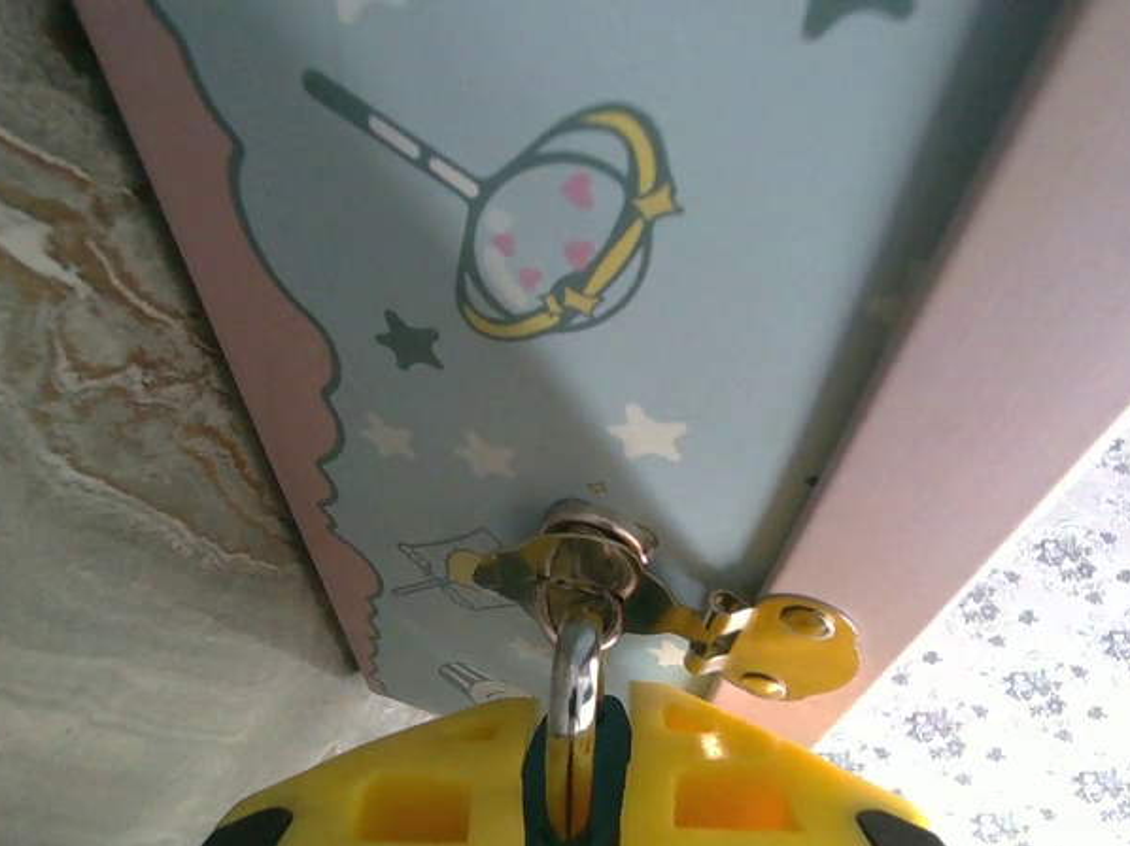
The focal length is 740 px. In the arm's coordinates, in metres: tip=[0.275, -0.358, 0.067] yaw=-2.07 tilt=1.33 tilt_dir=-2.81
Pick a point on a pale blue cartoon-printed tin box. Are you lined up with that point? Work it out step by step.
Pale blue cartoon-printed tin box: pixel (701, 246)
Spot straight below the gripper: (214, 600)
Gap right in the picture ~ 0.033 m
Gap up in the picture ~ 0.054 m
Picture right, in the arm's axes = (cos(yaw), sin(yaw)) = (cos(-2.07), sin(-2.07)) = (-0.479, -0.878)
Picture up, in the arm's axes = (-sin(yaw), cos(yaw)) = (0.878, -0.479)
Move = gap right * picture right + gap up * picture up = 0.033 * (-0.479, -0.878) + 0.054 * (0.878, -0.479) = (0.032, -0.055) m
Goal = tip + move = (0.275, -0.358) + (0.032, -0.055) = (0.307, -0.413) m
Distance to move = sqrt(0.032**2 + (-0.055)**2) = 0.064 m
Lined up (within 0.02 m)? 0.064 >= 0.02, so no
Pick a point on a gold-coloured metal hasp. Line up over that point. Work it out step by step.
Gold-coloured metal hasp: pixel (598, 548)
Spot straight below the gripper: (214, 600)
Gap right in the picture ~ 0.018 m
Gap up in the picture ~ 0.023 m
Picture right, in the arm's axes = (cos(yaw), sin(yaw)) = (cos(-2.07), sin(-2.07)) = (-0.479, -0.878)
Picture up, in the arm's axes = (-sin(yaw), cos(yaw)) = (0.878, -0.479)
Move = gap right * picture right + gap up * picture up = 0.018 * (-0.479, -0.878) + 0.023 * (0.878, -0.479) = (0.012, -0.027) m
Goal = tip + move = (0.275, -0.358) + (0.012, -0.027) = (0.287, -0.385) m
Distance to move = sqrt(0.012**2 + (-0.027)**2) = 0.030 m
Lined up before moving (within 0.02 m)? 0.030 >= 0.02, so no
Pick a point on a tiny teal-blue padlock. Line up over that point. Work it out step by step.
Tiny teal-blue padlock: pixel (554, 816)
Spot straight below the gripper: (214, 600)
Gap right in the picture ~ -0.008 m (measured in the arm's xy plane; from this camera angle, the point appears right of the landing spot)
Gap up in the picture ~ 0.024 m (measured in the arm's xy plane; from this camera angle, the point appears below the landing spot)
Picture right, in the arm's axes = (cos(yaw), sin(yaw)) = (cos(-2.07), sin(-2.07)) = (-0.479, -0.878)
Picture up, in the arm's axes = (-sin(yaw), cos(yaw)) = (0.878, -0.479)
Move = gap right * picture right + gap up * picture up = -0.008 * (-0.479, -0.878) + 0.024 * (0.878, -0.479) = (0.025, -0.004) m
Goal = tip + move = (0.275, -0.358) + (0.025, -0.004) = (0.300, -0.362) m
Distance to move = sqrt(0.025**2 + (-0.004)**2) = 0.025 m
Lined up before moving (within 0.02 m)? 0.025 >= 0.02, so no
